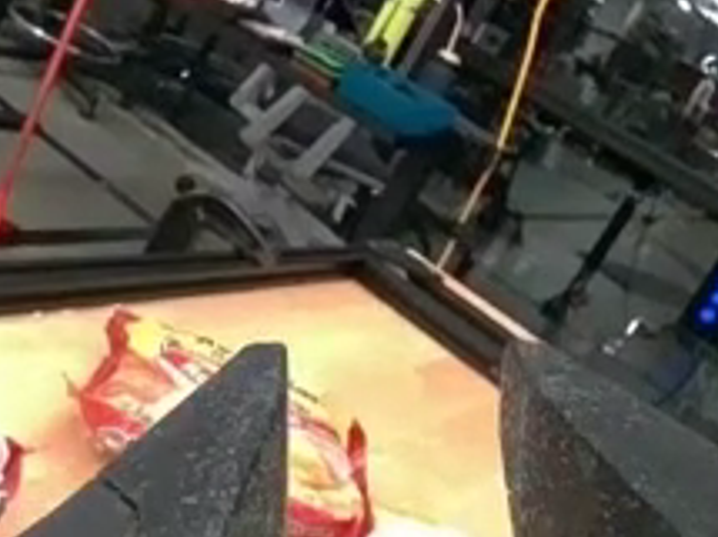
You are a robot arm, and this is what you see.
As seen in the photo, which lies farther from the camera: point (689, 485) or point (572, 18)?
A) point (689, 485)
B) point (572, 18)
B) point (572, 18)
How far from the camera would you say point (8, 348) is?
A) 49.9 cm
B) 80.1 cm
A) 49.9 cm
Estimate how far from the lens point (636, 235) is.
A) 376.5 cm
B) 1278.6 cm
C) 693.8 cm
A) 376.5 cm
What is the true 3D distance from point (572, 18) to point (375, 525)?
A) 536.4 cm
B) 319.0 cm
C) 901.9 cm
B) 319.0 cm
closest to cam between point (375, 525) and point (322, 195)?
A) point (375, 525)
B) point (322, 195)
A) point (375, 525)
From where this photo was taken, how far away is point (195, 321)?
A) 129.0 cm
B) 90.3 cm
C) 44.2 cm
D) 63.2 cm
D) 63.2 cm
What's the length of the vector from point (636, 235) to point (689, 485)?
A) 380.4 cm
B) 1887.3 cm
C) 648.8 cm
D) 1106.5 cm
A) 380.4 cm
